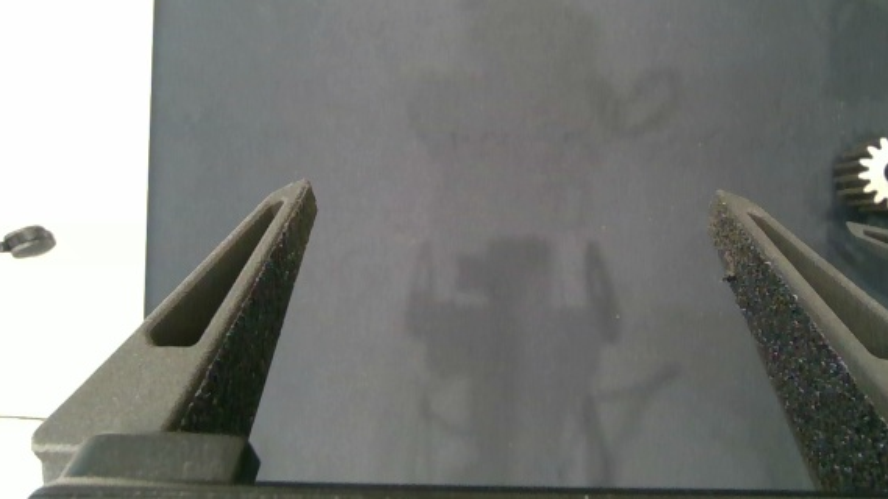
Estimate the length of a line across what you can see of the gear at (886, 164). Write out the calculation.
Actual size ≈ 4.2 cm
Endpoints: (886, 138), (886, 209)
Size in the image = 209 − 138 = 71 px
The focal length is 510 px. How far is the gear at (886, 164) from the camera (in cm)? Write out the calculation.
Depth = focal length × actual size ÷ size in the image = 510 × 4.2 ÷ 71 = 30.2 cm
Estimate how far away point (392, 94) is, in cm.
34.3
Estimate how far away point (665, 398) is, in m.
0.322
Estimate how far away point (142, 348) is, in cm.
7.6
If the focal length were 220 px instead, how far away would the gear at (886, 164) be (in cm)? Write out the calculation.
Depth = focal length × actual size ÷ size in the image = 220 × 4.2 ÷ 71 = 13.0 cm
